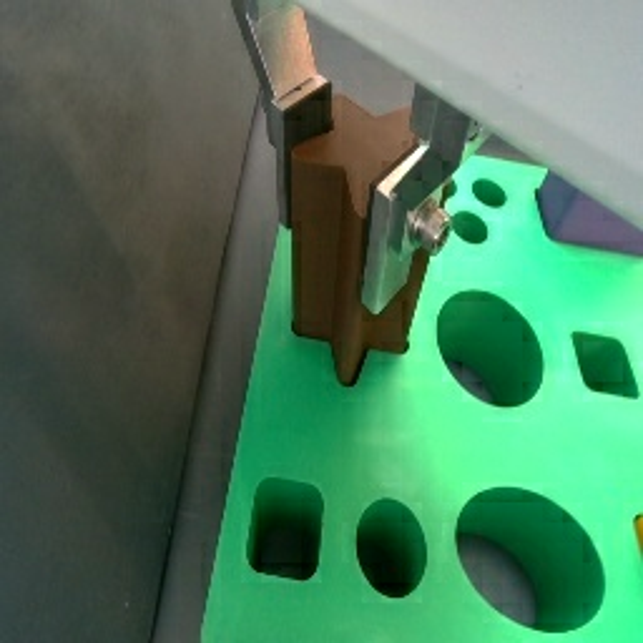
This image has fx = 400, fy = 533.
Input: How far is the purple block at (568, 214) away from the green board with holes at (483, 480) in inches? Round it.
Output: 5
